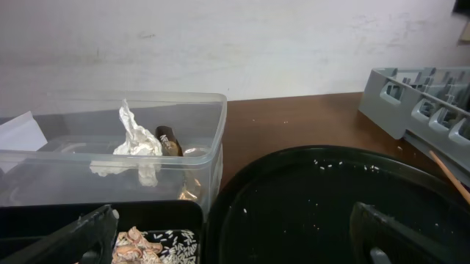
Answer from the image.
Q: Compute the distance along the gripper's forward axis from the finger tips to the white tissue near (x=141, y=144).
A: 9.4 inches
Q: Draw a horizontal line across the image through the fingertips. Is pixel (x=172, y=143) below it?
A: No
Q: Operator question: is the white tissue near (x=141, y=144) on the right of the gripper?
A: No
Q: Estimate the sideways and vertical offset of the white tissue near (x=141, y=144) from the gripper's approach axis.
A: Left 5.5 inches / down 3.9 inches
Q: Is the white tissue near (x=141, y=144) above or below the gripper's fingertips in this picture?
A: Above
